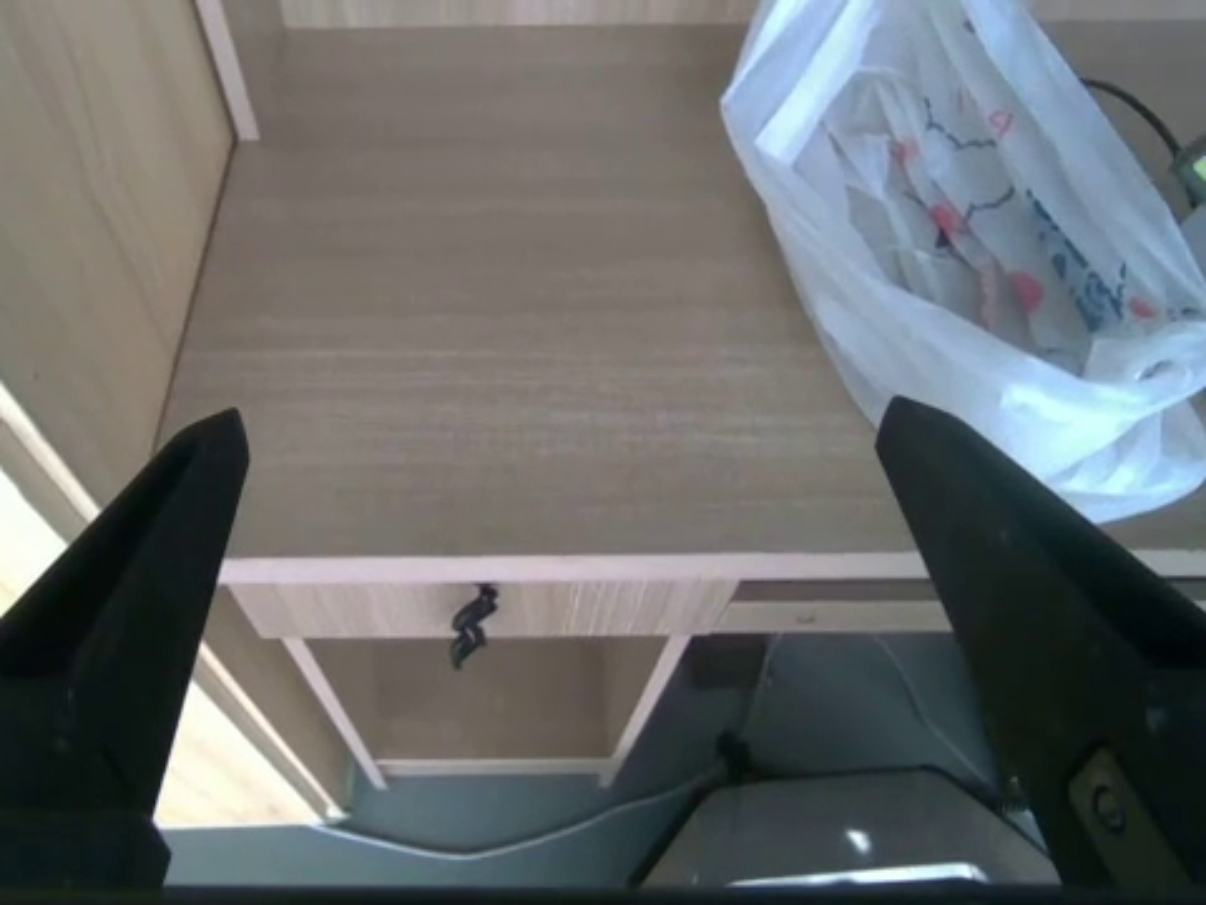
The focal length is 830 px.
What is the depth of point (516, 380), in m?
0.46
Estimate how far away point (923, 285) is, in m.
0.49
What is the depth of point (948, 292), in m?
0.48
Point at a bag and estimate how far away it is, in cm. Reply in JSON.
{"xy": [1011, 302], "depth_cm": 47.2}
